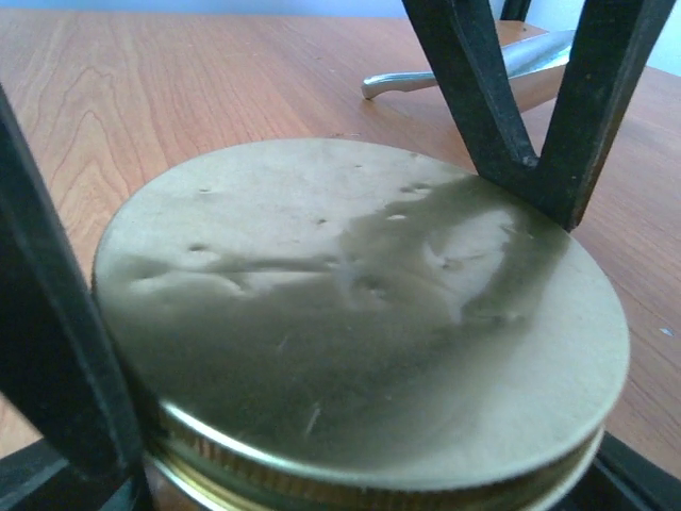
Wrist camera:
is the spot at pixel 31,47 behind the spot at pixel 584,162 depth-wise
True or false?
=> true
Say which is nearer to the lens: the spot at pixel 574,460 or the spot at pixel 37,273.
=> the spot at pixel 37,273
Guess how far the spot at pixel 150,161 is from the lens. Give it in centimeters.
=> 21.7 cm
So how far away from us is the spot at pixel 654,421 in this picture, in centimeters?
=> 12.6 cm
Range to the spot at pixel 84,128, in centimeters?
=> 23.8 cm
